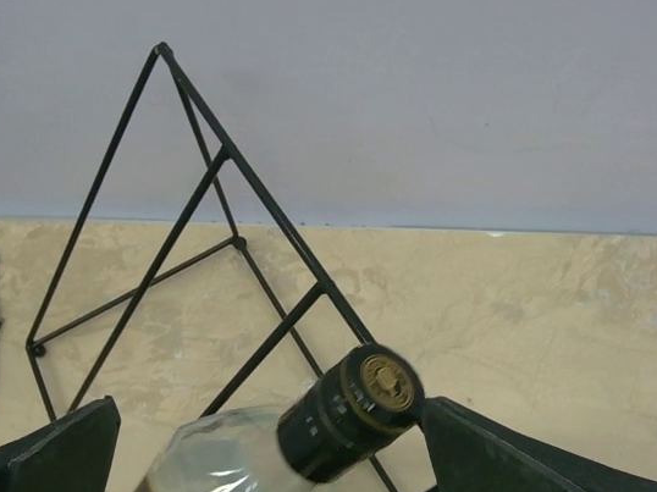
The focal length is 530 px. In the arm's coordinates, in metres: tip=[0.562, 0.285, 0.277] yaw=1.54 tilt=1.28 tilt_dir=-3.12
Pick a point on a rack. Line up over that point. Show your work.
Rack: pixel (324, 288)
Spot straight below the gripper: (288, 438)
Gap right in the picture ≈ 0.015 m
Gap up in the picture ≈ 0.056 m
Picture right, in the arm's axes = (cos(yaw), sin(yaw)) = (cos(1.54), sin(1.54)) = (0.031, 1.000)
Picture up, in the arm's axes = (-sin(yaw), cos(yaw)) = (-1.000, 0.031)
Move = gap right * picture right + gap up * picture up = 0.015 * (0.031, 1.000) + 0.056 * (-1.000, 0.031) = (-0.056, 0.017) m
Goal = tip + move = (0.562, 0.285) + (-0.056, 0.017) = (0.506, 0.302) m
Length of the move = sqrt((-0.056)^2 + 0.017^2) = 0.059 m
Lined up before the move (within 0.02 m)? 0.059 >= 0.02, so no
